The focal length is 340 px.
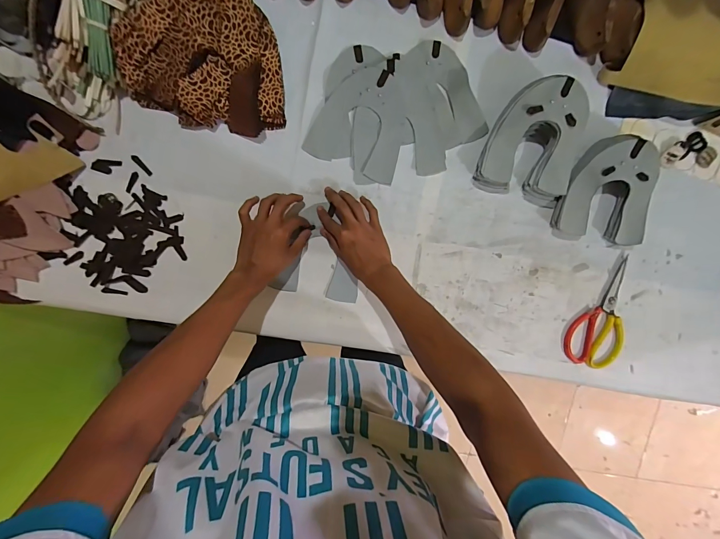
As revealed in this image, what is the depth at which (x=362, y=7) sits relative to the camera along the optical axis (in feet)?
1.764

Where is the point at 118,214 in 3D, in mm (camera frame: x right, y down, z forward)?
(-397, -90, 554)

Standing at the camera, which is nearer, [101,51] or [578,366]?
[101,51]

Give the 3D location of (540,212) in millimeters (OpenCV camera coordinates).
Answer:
(322, -102, 601)

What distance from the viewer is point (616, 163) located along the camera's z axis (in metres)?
0.548

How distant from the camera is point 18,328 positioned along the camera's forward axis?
0.830m

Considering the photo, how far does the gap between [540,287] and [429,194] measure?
0.267 m

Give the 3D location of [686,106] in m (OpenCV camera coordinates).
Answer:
(0.553, -0.276, 0.572)

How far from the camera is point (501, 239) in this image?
607mm

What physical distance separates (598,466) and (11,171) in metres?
2.189

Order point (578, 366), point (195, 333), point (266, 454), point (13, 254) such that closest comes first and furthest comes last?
point (266, 454), point (195, 333), point (13, 254), point (578, 366)

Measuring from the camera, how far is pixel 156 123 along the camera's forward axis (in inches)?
21.18

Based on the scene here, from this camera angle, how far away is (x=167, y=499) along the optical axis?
269 mm

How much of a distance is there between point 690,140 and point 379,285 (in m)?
0.623

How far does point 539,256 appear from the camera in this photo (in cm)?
61.5

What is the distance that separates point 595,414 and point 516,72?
5.192 feet

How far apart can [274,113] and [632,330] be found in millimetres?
747

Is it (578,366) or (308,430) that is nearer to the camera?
(308,430)

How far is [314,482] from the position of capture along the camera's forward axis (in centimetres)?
26.0

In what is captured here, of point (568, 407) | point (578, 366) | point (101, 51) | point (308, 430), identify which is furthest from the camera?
point (568, 407)

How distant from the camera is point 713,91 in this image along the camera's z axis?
55.7cm

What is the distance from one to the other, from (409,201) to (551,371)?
0.423 m

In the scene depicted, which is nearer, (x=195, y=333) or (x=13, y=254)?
(x=195, y=333)
